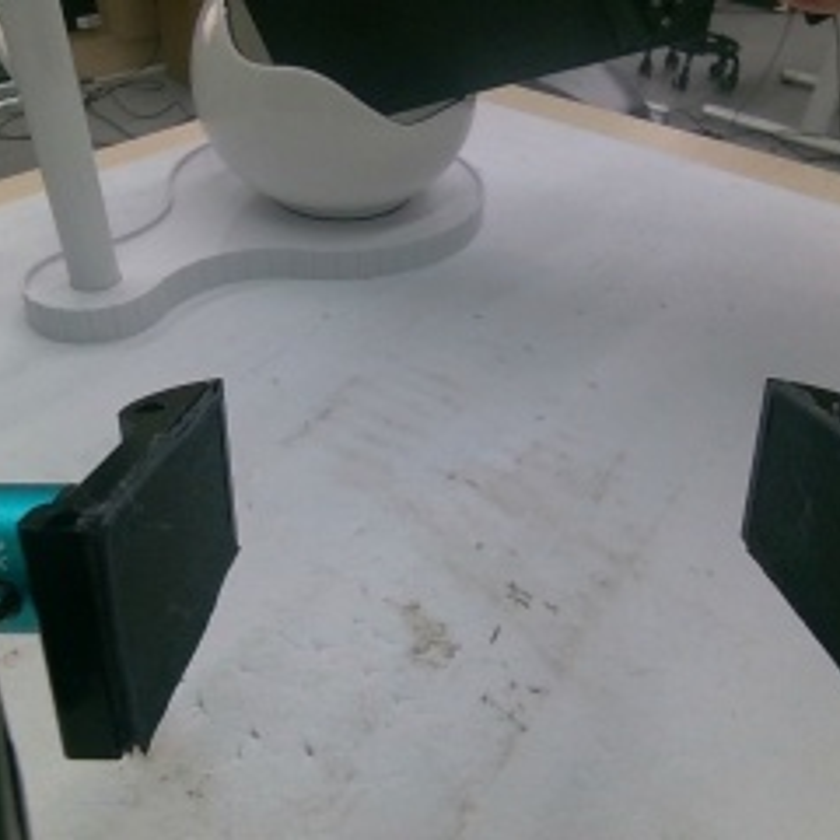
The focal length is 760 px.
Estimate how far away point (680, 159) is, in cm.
51.2
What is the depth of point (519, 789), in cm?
17.9
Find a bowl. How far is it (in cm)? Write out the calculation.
Position in the image: (330, 148)
Edges: (195, 81), (440, 176)
Span in pixels = √((440 − 195)² + (176 − 81)²) = 263 px
Real span ≈ 11.8 cm
Distance from the camera = focal length × real span ÷ span in pixels = 760 × 11.8 ÷ 263 = 34.1 cm
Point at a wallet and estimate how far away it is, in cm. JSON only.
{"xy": [453, 43], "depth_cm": 31.3}
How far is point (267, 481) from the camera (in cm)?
25.3
